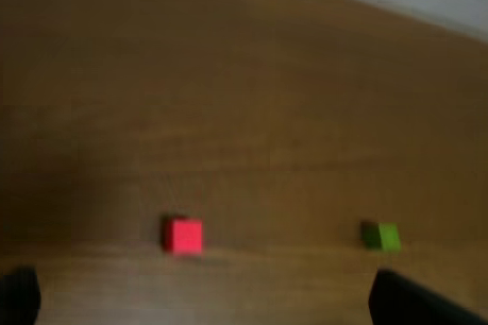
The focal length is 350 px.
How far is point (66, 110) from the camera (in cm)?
31.7
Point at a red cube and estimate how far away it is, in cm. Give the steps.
Position in the image: (182, 228)
Edges: (164, 236), (201, 236)
Apparent span = 201 - 164 = 37 px
True span ≈ 3.2 cm
Depth = focal length × true span / apparent span = 350 × 3.2 / 37 = 30.3 cm
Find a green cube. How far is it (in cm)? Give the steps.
Position in the image: (379, 233)
Edges: (381, 223), (381, 250)
Apparent span = 250 - 223 = 27 px
True span ≈ 2.8 cm
Depth = focal length × true span / apparent span = 350 × 2.8 / 27 = 36.3 cm
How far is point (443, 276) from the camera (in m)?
0.409
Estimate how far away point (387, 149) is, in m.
0.450
